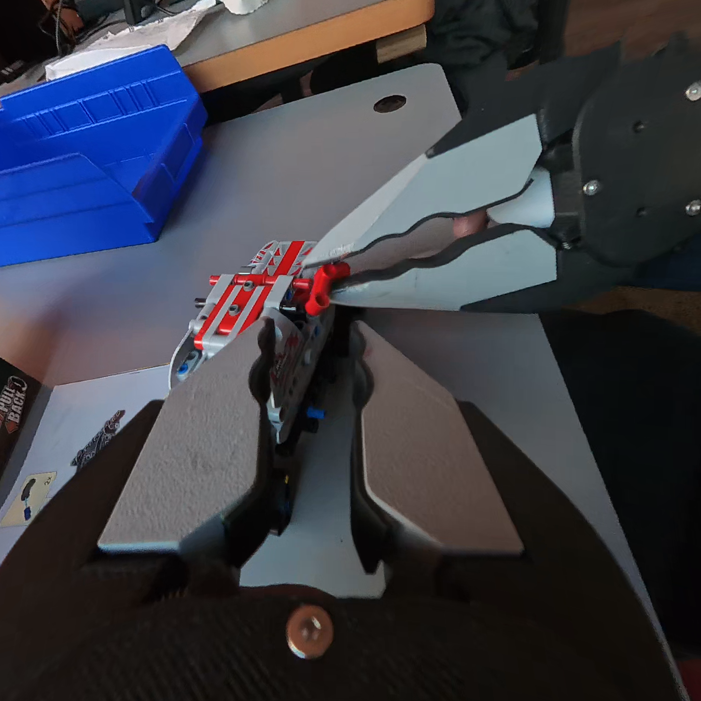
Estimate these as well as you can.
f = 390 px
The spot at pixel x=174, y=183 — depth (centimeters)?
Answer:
Approximately 39.6 cm
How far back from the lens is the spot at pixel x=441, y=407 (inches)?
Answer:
Approximately 3.7 in
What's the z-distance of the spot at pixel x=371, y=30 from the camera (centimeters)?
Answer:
Approximately 44.6 cm
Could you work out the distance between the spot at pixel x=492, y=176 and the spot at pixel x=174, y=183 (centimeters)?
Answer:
Approximately 35.6 cm
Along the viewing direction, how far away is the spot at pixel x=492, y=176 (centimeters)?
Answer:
Approximately 15.8 cm
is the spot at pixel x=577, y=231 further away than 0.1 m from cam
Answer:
Yep
